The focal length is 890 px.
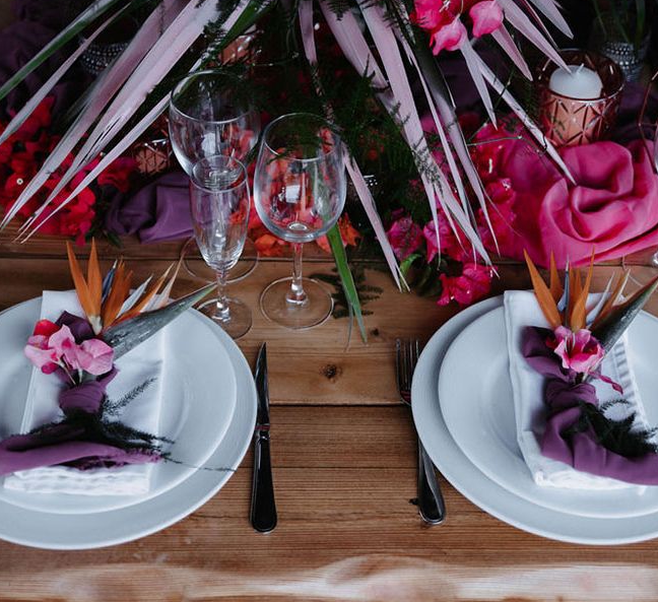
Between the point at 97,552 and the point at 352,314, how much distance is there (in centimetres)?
37

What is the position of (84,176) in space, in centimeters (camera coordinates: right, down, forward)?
(-28, -15, 104)

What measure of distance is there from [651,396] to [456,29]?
1.34 feet

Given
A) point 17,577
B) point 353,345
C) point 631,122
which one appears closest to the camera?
point 17,577

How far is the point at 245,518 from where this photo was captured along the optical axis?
0.81m

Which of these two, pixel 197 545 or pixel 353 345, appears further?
pixel 353 345

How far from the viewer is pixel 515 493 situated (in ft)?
2.61

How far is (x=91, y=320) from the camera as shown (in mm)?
879

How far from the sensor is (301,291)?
1.02 metres

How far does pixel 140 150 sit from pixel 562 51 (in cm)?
56

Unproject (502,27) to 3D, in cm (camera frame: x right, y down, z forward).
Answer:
(18, -29, 94)

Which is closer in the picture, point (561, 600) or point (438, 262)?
point (561, 600)

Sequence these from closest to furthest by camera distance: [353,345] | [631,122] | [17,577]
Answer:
[17,577] → [353,345] → [631,122]

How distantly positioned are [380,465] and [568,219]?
40cm

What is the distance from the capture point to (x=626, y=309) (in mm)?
893

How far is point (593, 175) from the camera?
112cm

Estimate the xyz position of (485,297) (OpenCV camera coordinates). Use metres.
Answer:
(0.18, 0.00, 1.03)

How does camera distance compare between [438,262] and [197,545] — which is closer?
[197,545]

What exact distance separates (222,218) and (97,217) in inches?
10.7

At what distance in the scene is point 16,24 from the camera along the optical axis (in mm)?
1327

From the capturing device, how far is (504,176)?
3.72 ft

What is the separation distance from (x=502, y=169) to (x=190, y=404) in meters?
0.53

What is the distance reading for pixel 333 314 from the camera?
3.32ft
